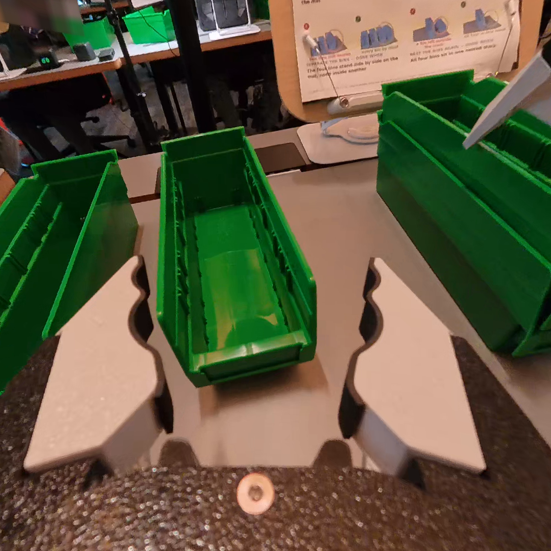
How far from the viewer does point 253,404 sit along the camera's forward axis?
0.802 ft

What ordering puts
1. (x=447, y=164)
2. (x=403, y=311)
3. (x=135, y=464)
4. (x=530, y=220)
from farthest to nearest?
1. (x=447, y=164)
2. (x=530, y=220)
3. (x=403, y=311)
4. (x=135, y=464)

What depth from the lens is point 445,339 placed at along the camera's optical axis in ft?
0.29

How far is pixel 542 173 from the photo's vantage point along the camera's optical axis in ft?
0.95

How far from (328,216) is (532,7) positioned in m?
0.36

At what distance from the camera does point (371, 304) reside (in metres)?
0.10

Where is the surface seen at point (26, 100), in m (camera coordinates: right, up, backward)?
(-1.213, 0.849, -1.436)

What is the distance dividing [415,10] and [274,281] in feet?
1.24

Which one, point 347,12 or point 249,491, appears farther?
point 347,12

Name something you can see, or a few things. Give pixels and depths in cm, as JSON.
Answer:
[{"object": "grey table", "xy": [338, 229], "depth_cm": 39.3}, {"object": "instruction board", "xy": [401, 14], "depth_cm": 39.3}, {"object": "single bin", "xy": [14, 276], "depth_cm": 28.4}]

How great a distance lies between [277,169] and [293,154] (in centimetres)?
5.5

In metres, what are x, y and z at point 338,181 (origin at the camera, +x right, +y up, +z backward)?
(0.094, 0.140, -0.472)

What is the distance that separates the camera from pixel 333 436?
22.5 centimetres

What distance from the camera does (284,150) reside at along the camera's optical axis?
56.2 cm

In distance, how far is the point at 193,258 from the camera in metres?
0.34

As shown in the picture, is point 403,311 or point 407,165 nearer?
point 403,311

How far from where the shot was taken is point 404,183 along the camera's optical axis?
0.35 meters

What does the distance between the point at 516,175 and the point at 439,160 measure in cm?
9.2
